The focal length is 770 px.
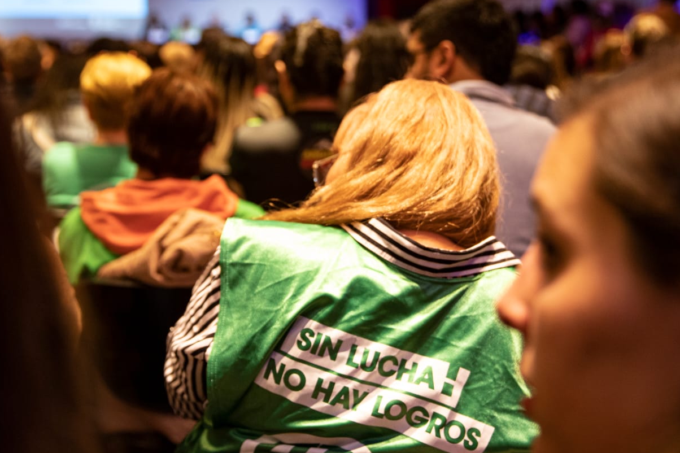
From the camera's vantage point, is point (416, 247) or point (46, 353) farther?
point (416, 247)

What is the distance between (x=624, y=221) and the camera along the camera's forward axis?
1.61 feet

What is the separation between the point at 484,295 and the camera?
124 centimetres

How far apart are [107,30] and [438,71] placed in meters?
13.4

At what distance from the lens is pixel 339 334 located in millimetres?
1183

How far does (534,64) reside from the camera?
12.2 ft

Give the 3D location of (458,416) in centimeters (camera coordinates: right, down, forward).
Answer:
(18, 29, 119)

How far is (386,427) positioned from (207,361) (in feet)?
0.99

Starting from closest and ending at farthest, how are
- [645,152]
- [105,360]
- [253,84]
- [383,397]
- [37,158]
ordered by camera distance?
[645,152] → [383,397] → [105,360] → [37,158] → [253,84]

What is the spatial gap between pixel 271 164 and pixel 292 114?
26 cm

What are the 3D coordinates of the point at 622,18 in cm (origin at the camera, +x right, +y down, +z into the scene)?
(302, -223, 830)

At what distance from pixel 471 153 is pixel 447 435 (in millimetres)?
464

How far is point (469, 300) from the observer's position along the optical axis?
48.4 inches

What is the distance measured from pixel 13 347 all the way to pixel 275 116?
3.74 metres

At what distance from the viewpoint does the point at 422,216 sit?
49.8 inches

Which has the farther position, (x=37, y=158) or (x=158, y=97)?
(x=37, y=158)

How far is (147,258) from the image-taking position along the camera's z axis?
1.79 metres

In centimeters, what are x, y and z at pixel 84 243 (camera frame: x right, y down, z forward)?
(-71, 5, 211)

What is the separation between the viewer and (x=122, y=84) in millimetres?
2823

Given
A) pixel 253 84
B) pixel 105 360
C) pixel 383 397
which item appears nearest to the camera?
pixel 383 397

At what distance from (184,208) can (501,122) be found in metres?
0.97

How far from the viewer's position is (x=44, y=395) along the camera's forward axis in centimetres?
52
